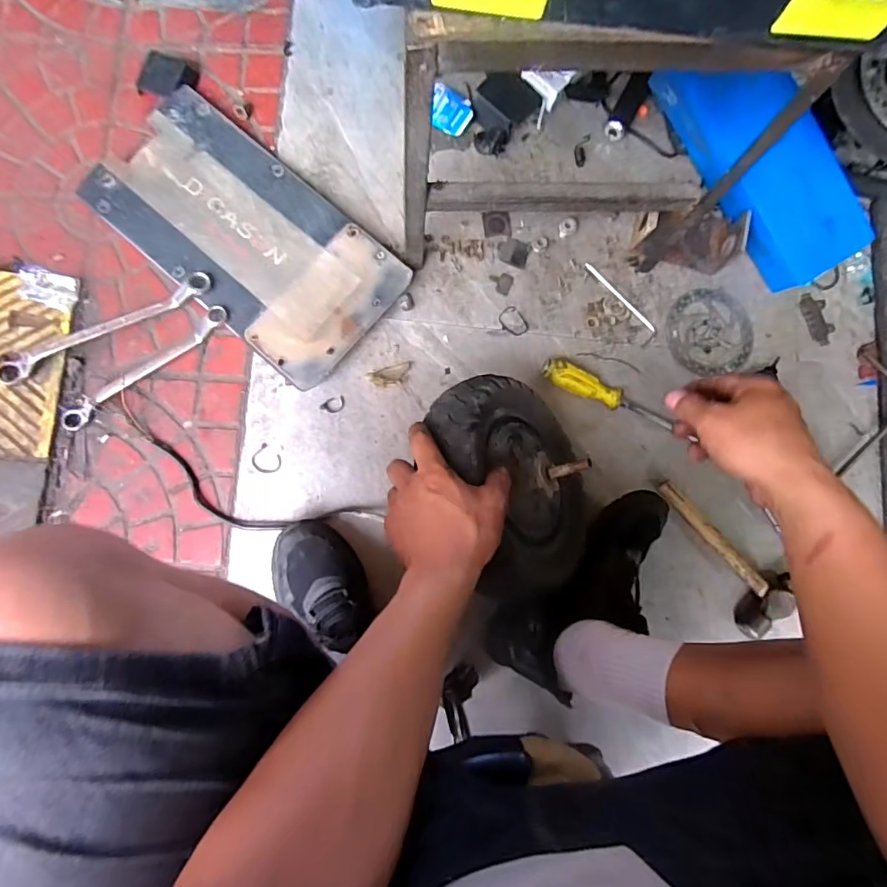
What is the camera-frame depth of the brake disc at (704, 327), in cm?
76.5
